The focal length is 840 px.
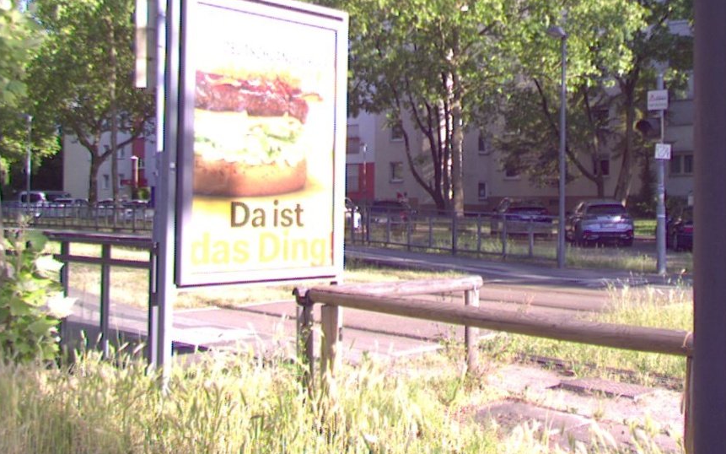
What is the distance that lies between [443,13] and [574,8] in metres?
5.20

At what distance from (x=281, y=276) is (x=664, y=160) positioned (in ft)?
141

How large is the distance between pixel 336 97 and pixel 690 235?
19.1 meters

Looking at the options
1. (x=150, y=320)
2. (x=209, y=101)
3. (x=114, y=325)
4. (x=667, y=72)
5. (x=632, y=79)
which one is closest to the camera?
(x=209, y=101)

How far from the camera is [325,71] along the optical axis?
6.17 metres

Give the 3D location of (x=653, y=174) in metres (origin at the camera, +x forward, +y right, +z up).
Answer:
(43.72, 15.57, 2.71)

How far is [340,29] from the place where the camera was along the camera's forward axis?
6219 mm

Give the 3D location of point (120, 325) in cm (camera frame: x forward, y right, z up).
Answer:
(929, -253, -99)

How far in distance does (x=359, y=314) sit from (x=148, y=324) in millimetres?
2363

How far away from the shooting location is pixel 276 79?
232 inches

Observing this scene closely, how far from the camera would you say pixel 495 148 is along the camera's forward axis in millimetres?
48955

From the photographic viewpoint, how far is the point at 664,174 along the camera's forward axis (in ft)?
148

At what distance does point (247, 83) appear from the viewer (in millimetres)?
5752

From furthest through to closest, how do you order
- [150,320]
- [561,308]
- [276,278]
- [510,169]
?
[510,169]
[561,308]
[150,320]
[276,278]

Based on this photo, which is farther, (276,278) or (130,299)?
(130,299)

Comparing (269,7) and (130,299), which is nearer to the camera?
(269,7)

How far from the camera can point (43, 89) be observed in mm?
43884

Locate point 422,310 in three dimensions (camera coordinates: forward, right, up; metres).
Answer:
(10.57, 0.76, -1.01)

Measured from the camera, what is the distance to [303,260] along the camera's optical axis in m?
6.12

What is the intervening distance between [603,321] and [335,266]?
3.96 metres

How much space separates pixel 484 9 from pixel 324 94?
2072 centimetres

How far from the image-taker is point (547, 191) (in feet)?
165

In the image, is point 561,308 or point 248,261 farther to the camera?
point 561,308
